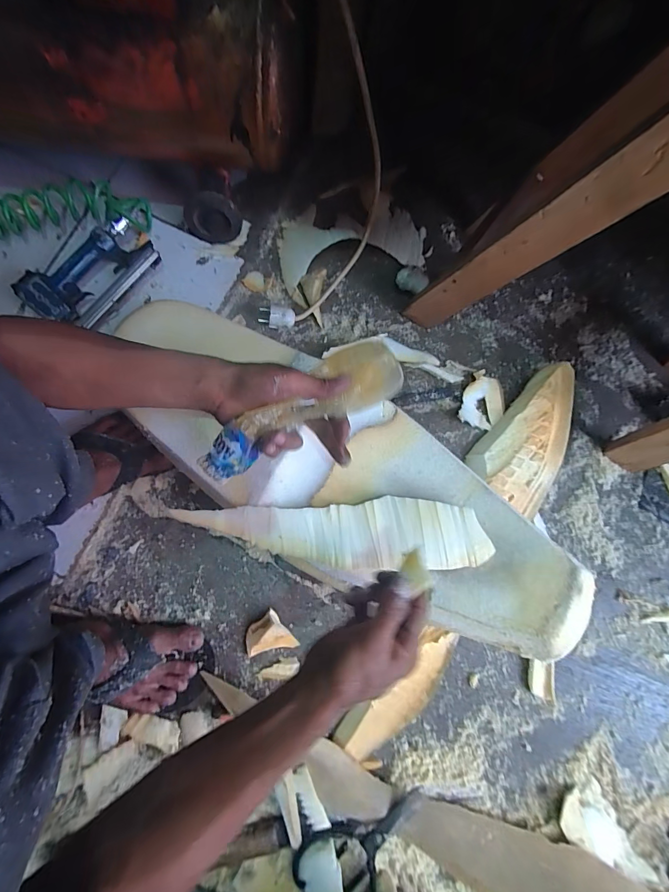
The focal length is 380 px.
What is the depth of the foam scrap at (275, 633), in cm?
55.2
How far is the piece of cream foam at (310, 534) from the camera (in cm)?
45.2
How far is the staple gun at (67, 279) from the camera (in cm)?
61.8
